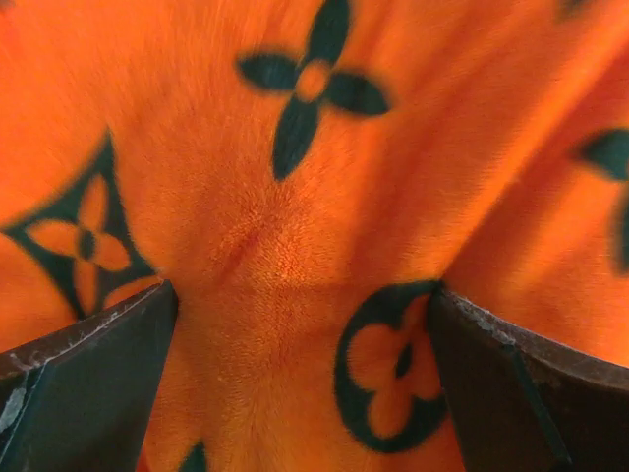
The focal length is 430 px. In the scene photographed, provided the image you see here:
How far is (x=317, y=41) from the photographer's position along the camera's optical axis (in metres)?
0.13

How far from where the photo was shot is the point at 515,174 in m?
0.14

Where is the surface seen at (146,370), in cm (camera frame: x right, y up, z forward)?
(-4.8, -3.9, 12.0)

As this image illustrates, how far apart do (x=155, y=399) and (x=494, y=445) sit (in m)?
0.10

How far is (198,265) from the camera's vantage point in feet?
0.44

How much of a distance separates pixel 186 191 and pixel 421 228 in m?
0.07

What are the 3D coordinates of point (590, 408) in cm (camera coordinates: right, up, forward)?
(4.1, -2.6, 6.3)

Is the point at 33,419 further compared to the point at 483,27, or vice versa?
the point at 483,27

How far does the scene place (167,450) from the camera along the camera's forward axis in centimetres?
13.2

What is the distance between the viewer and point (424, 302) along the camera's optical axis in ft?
0.45

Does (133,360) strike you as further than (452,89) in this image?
No

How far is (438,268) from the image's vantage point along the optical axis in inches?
5.39

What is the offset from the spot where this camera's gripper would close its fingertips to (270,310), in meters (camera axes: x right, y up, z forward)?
(-0.008, -0.004, -0.017)

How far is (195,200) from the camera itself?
0.13 metres

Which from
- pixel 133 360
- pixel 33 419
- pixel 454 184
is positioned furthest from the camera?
pixel 454 184

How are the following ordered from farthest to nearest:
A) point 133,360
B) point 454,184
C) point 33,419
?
point 454,184
point 133,360
point 33,419

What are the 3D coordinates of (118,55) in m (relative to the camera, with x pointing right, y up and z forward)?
(-0.061, 0.056, 0.131)

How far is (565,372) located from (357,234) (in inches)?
2.86

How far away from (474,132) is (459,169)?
0.01 meters

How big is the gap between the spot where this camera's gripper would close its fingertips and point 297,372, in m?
0.03

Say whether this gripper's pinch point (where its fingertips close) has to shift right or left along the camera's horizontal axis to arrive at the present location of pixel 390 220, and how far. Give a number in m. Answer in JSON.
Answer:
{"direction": "right", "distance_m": 0.030}

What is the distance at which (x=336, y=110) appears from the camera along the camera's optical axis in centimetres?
13.2

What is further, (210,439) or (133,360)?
(210,439)

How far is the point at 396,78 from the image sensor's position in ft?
0.45

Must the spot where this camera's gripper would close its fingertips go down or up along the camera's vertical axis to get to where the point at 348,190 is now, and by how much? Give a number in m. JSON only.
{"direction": "up", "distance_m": 0.034}

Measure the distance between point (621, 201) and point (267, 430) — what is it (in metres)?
0.13

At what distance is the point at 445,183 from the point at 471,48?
0.146ft
